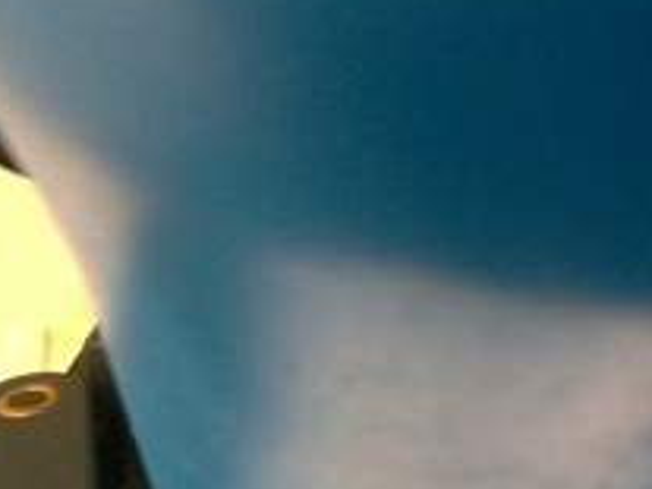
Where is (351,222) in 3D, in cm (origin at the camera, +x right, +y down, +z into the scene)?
(0.2, -0.1, 4.6)

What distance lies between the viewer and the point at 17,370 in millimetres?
400

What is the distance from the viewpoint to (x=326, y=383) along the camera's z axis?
0.056 meters

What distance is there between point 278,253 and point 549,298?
0.063 ft

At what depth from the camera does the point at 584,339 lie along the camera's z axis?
4.9 centimetres

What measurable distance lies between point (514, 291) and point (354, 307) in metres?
0.011

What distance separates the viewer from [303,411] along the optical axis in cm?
5.9

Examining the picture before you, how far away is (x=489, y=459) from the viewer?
59 millimetres

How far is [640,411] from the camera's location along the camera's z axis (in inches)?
2.13

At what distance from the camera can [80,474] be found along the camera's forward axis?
6.6cm

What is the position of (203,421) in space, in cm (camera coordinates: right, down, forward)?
(-1.2, 1.7, 6.6)

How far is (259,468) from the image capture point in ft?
0.220

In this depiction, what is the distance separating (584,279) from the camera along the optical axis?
1.82 inches

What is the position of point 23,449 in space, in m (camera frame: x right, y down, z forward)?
(-0.031, 0.021, 0.070)

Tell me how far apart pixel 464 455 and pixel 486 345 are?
0.014 meters
